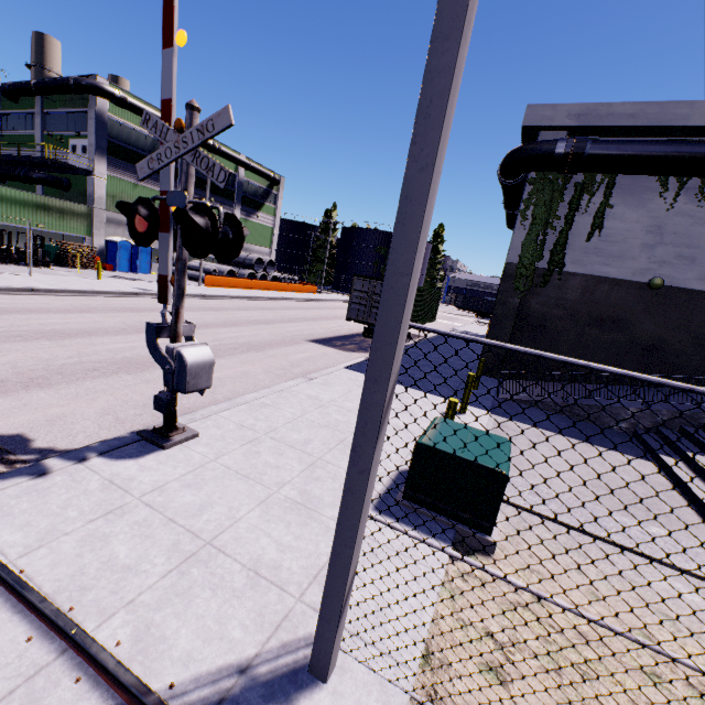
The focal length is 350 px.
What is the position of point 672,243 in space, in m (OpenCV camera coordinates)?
(11.63, -3.94, 12.81)

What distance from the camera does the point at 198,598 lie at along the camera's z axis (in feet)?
11.1

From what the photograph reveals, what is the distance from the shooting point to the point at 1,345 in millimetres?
9594

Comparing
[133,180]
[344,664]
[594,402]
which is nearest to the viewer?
[344,664]

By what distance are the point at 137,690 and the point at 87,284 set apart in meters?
23.7

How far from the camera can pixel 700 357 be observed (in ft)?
42.2

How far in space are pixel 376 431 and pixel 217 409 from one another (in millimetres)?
5913

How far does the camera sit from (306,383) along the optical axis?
401 inches

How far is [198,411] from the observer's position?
23.6 feet

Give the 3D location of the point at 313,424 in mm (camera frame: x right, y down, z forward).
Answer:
(-844, 1558, 7609)

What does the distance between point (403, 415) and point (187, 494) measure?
220 inches

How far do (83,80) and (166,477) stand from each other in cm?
3600

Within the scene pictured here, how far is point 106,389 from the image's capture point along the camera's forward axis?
8094mm

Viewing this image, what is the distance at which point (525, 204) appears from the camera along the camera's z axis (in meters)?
14.1

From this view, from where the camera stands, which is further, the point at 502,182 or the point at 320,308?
the point at 320,308

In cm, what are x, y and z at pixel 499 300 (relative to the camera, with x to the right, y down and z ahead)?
(626, -223, 1502)

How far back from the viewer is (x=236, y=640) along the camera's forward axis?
10.1ft

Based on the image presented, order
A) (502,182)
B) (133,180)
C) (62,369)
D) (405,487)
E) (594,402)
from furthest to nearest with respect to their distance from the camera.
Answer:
(133,180) > (502,182) > (594,402) > (62,369) > (405,487)

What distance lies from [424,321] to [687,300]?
1356 cm

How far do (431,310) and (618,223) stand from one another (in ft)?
42.0

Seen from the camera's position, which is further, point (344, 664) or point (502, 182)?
point (502, 182)

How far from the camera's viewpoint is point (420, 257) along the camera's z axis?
224 cm

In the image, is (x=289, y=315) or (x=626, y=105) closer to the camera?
(x=626, y=105)
